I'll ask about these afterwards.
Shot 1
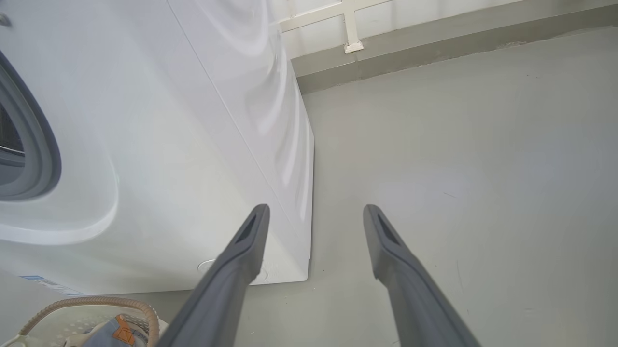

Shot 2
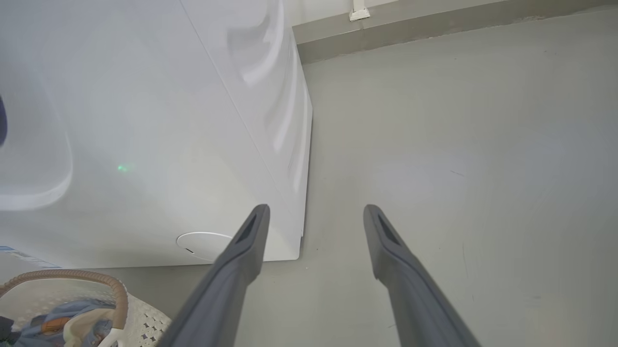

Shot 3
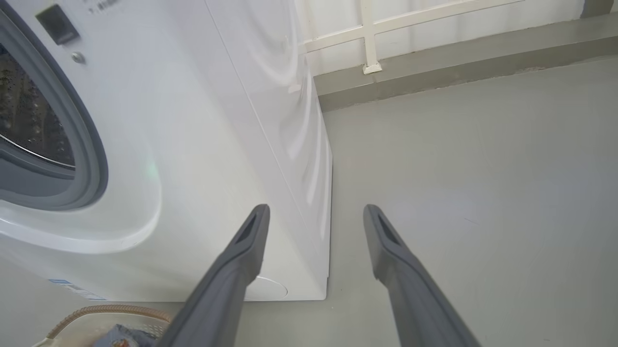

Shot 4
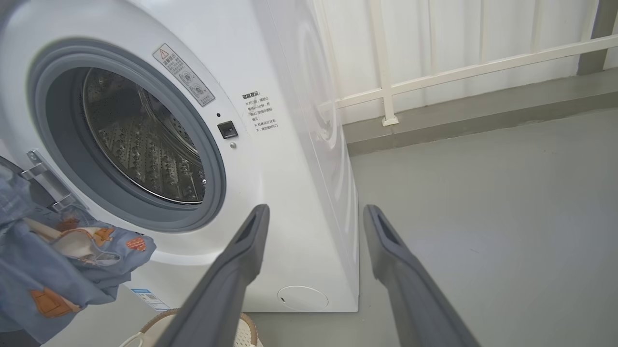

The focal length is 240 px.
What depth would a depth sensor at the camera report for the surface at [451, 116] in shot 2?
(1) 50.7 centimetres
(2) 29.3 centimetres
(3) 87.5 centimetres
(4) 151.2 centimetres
(1)
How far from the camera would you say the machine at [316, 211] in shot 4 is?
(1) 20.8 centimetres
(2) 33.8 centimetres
(2)
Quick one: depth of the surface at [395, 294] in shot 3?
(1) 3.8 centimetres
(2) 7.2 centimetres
(2)
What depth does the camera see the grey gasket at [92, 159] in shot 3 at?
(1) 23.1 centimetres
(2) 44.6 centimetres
(1)
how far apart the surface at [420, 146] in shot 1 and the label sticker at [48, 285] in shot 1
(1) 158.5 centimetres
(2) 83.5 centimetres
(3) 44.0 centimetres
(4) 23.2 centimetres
(2)
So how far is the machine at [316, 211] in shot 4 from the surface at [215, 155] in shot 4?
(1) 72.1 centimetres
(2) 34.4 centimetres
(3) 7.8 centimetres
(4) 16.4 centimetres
(4)
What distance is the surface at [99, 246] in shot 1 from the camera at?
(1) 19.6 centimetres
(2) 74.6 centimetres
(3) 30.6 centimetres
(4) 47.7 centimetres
(3)
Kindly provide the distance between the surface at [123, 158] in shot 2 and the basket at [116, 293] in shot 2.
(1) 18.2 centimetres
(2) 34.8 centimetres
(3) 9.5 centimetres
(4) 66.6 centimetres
(1)
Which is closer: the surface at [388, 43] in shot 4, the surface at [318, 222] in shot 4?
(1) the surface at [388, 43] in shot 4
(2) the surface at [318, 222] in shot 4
(2)
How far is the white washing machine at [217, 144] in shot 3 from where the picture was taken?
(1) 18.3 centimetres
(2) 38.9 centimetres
(1)
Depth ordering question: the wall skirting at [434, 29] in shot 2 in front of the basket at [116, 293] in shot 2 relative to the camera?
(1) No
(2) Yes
(1)
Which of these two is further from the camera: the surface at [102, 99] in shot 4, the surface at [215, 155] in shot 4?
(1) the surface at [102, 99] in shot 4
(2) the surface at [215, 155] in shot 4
(1)
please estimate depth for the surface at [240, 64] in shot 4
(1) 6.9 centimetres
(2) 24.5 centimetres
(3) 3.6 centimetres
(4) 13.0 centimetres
(2)
